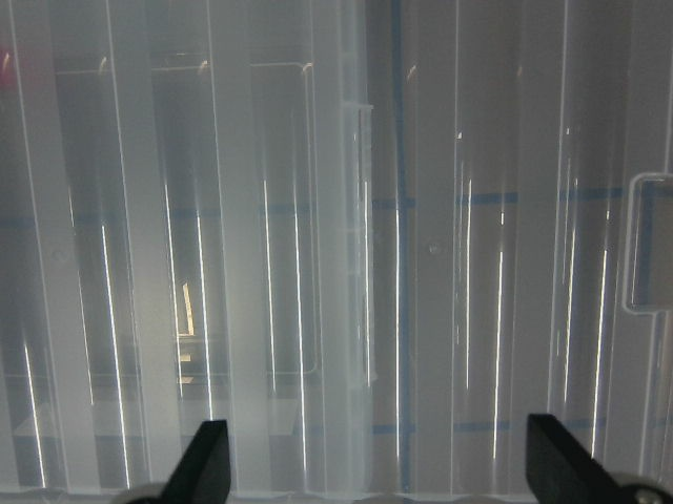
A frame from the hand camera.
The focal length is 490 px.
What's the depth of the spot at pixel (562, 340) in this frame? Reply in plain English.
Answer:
The spot at pixel (562, 340) has a depth from the camera of 0.499 meters.
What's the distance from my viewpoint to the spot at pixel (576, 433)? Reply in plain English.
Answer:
The distance from the camera to the spot at pixel (576, 433) is 0.514 meters.
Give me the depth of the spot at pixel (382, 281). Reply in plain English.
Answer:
From where the picture was taken, the spot at pixel (382, 281) is about 0.494 meters away.
